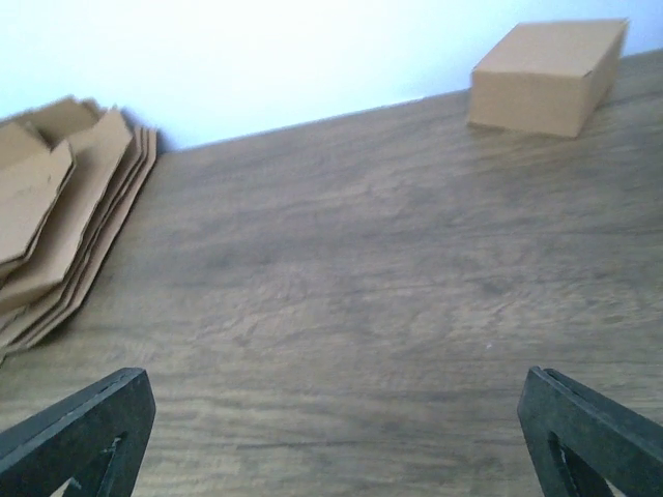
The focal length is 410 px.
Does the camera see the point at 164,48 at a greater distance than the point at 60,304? Yes
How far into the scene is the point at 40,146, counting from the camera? 21.6 in
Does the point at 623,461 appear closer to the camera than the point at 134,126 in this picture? Yes
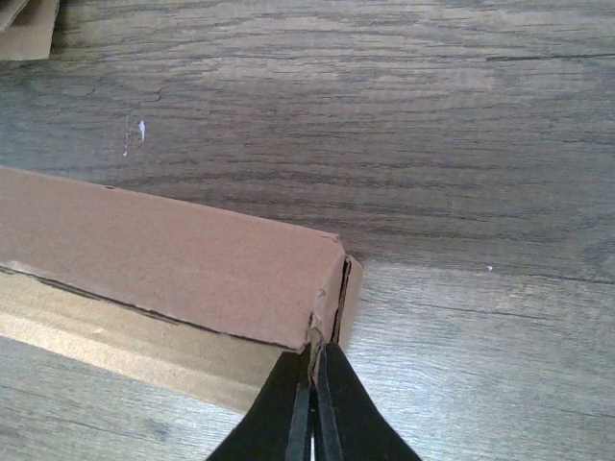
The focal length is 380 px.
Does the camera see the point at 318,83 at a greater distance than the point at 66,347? Yes
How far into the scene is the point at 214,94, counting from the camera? 8.2 in
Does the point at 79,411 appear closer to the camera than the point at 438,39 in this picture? No
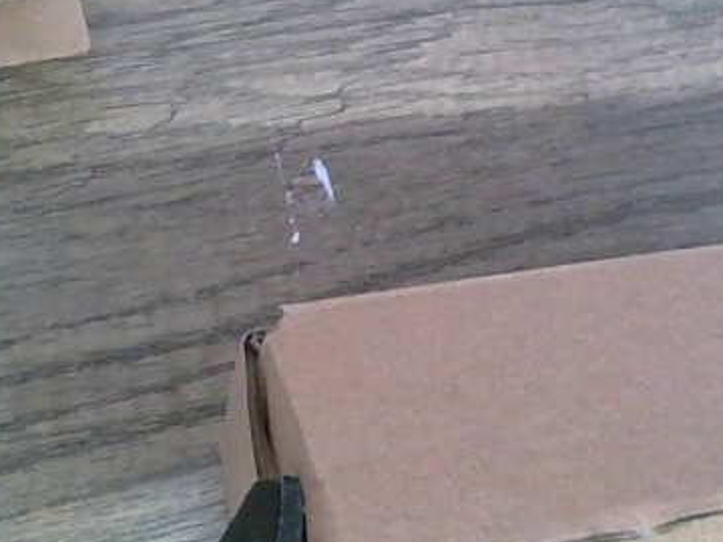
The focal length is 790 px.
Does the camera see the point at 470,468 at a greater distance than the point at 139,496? No
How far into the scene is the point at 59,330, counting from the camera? 7.3 in
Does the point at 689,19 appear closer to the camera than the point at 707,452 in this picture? No
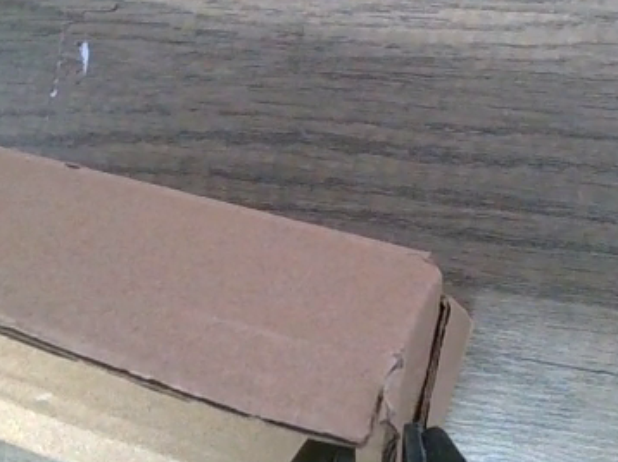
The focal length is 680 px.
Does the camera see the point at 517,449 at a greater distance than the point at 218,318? Yes
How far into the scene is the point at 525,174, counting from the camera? 8.0 in
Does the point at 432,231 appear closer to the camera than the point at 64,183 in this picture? No
